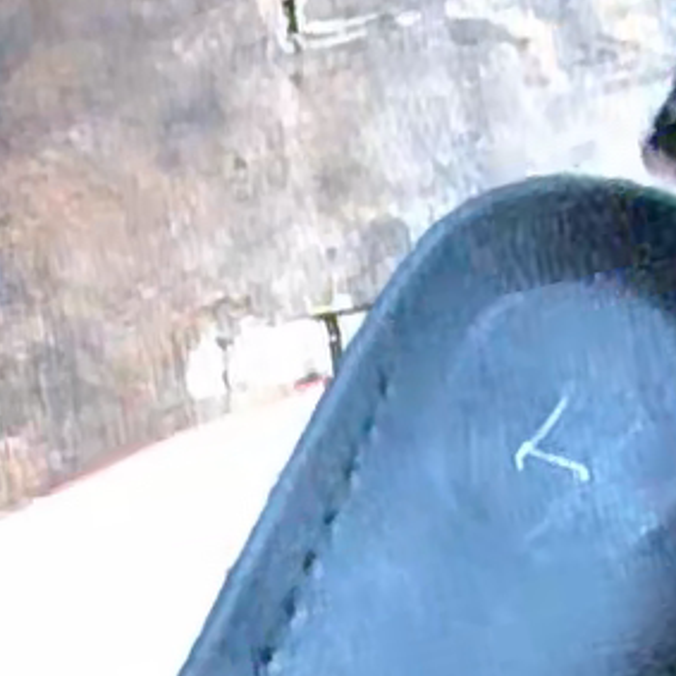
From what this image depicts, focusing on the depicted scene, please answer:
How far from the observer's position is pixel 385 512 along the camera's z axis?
0.235 m

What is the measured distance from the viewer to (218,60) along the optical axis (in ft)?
0.991

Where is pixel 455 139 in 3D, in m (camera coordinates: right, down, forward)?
(0.024, -0.040, 0.290)

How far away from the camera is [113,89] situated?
0.302 metres

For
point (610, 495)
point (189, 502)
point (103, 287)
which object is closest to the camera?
point (189, 502)

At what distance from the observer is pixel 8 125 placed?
0.979 ft

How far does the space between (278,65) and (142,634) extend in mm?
142

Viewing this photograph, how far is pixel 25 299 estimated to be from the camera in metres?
0.276

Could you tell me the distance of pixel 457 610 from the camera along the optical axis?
232 mm

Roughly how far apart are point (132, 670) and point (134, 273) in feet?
0.322

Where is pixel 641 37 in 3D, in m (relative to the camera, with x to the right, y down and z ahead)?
(0.064, -0.063, 0.300)

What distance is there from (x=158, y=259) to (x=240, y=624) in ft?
0.294

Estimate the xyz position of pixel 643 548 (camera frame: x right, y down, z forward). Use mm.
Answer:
(51, 35, 234)

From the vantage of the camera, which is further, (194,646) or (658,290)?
(658,290)

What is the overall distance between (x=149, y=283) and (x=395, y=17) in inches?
3.17

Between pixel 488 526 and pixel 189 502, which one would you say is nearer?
pixel 189 502

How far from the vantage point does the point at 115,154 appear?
0.295 metres

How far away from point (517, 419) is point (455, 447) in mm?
13

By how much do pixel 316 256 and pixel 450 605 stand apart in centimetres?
8.0

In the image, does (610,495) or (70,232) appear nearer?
(610,495)

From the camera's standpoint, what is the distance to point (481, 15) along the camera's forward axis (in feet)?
1.001

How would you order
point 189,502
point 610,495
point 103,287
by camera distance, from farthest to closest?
point 103,287 > point 610,495 > point 189,502

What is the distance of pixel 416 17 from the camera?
0.305 meters
